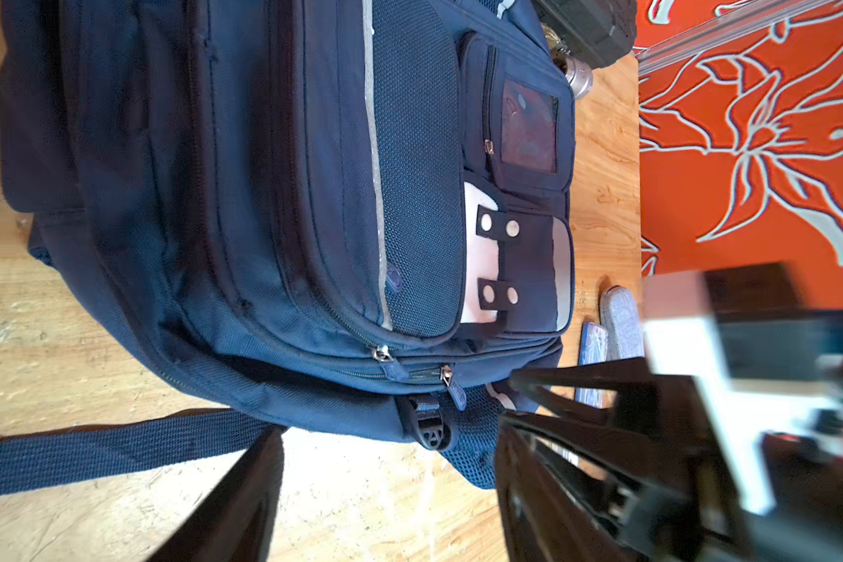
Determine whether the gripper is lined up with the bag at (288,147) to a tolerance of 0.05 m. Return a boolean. false
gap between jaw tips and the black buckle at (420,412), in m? roughly 0.141 m
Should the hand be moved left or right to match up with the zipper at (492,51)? Easy: right.
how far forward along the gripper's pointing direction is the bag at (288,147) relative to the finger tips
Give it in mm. Approx. 89 mm.
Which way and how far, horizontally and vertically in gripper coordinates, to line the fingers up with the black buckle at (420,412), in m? It's 0.025 m right and 0.101 m down in the gripper's frame.
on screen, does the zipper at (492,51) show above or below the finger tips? In the image, the zipper at (492,51) is above the finger tips.
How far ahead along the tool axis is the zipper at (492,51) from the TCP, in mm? Around 286 mm forward.
